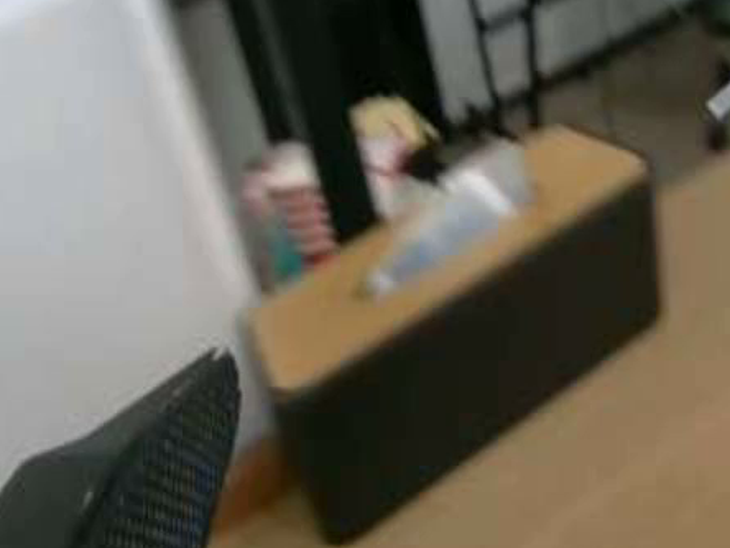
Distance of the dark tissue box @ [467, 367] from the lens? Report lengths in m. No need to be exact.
0.45 meters.
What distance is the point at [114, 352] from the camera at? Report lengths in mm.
464 millimeters.
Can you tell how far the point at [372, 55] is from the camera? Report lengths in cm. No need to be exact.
254 centimeters.
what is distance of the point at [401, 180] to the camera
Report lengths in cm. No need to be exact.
95 centimeters.
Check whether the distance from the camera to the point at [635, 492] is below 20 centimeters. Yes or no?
No.
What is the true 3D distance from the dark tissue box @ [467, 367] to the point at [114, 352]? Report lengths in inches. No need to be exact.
8 inches.
